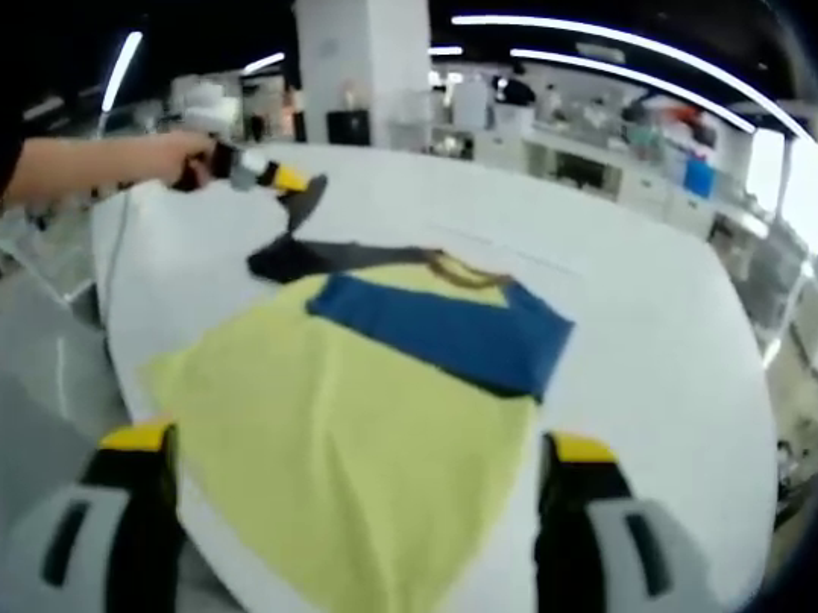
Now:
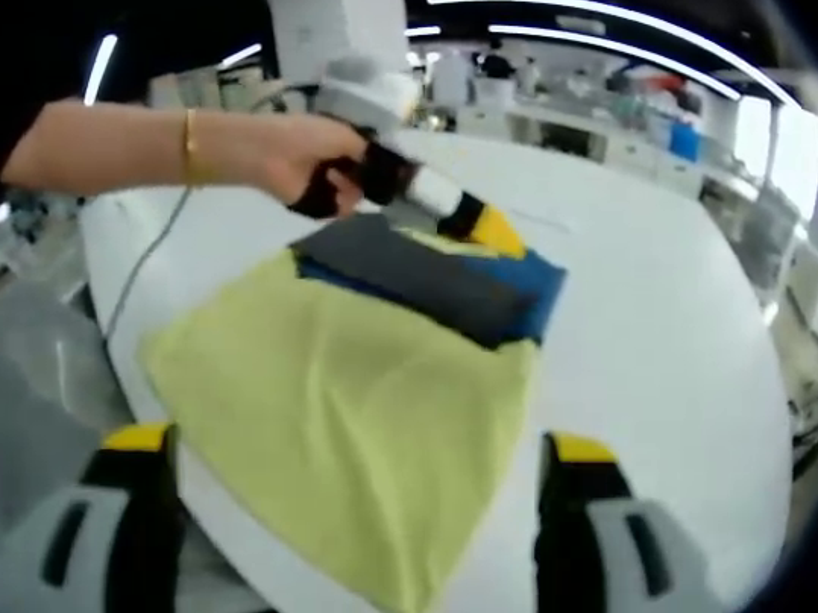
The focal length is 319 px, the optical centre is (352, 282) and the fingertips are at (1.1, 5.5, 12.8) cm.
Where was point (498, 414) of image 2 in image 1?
[494, 467]
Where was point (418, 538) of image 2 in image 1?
[407, 579]
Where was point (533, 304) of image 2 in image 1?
[538, 356]
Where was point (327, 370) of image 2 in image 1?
[329, 412]
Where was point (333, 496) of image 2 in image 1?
[328, 532]
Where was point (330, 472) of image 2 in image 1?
[327, 508]
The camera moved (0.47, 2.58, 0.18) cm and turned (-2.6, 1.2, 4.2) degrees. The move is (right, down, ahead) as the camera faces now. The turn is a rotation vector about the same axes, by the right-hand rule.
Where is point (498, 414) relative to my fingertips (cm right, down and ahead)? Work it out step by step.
Same point in image 1: (494, 467)
Lens distortion: too large to triangulate
Depth ≈ 20.4 cm
Right of the camera ≈ 10.8 cm
Down from the camera ≈ 9.8 cm
From the fingertips = (right, down, depth) − fingertips = (10.8, 9.8, 20.4) − (1.1, 5.5, 12.8) = (9.7, 4.3, 7.6) cm
Is that point where the fingertips would close? no
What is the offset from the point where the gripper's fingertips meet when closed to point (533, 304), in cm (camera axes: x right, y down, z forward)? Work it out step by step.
Same point in image 1: (538, 356)
Lens distortion: too large to triangulate
Depth ≈ 28.5 cm
Right of the camera ≈ 18.3 cm
Down from the camera ≈ 2.2 cm
From the fingertips = (right, down, depth) − fingertips = (18.3, 2.2, 28.5) − (1.1, 5.5, 12.8) = (17.2, -3.3, 15.7) cm
Is that point where the fingertips would close? no
